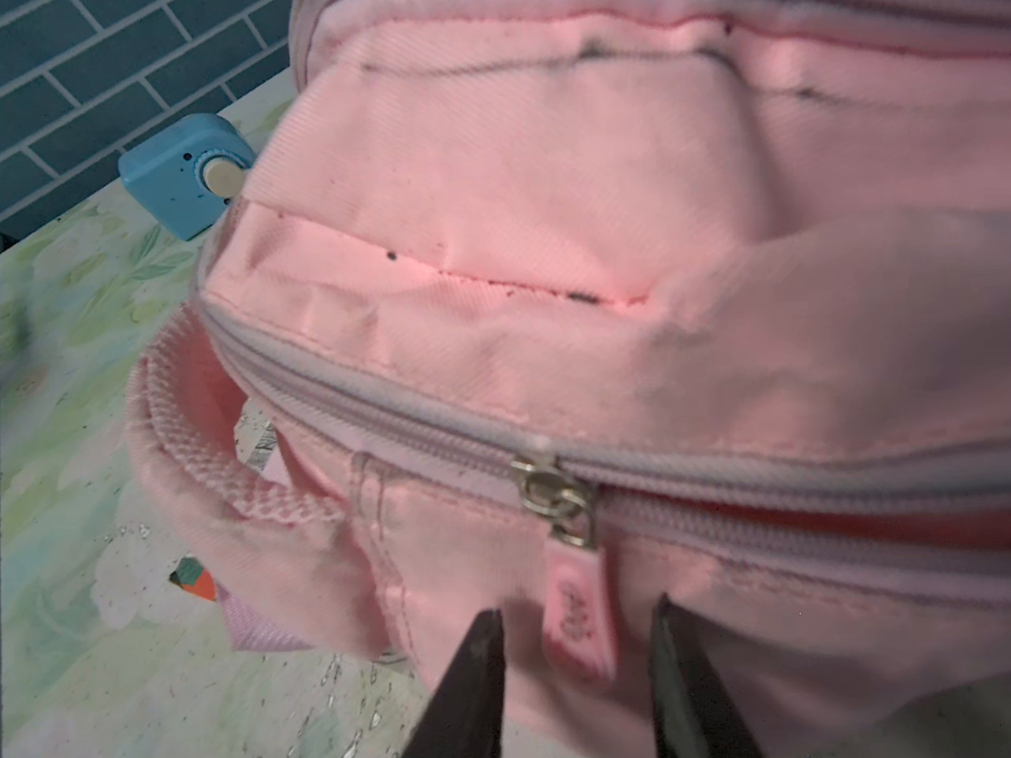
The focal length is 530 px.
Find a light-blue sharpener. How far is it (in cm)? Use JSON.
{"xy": [187, 175], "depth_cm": 40.3}
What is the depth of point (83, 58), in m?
0.536
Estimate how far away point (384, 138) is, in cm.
9.3
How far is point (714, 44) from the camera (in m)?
0.074
